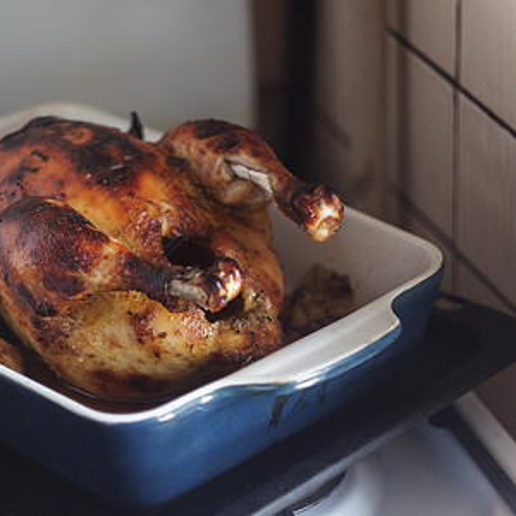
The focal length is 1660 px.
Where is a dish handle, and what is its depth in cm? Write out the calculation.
Position in the image: (324, 351)
Opposite edges: (219, 387), (399, 320)
Size in the image = sqrt((399 - 219)**2 + (387 - 320)**2) = 192 px
True size ~ 9.7 cm
Depth = focal length * true size / size in the image = 1660 * 9.7 / 192 = 83.9 cm
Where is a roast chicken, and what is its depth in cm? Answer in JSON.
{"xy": [107, 253], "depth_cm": 84.1}
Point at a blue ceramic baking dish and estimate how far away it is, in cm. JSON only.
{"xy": [49, 413], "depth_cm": 81.7}
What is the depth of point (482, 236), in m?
1.014
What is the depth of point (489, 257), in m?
1.007
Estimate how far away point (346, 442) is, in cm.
86.9
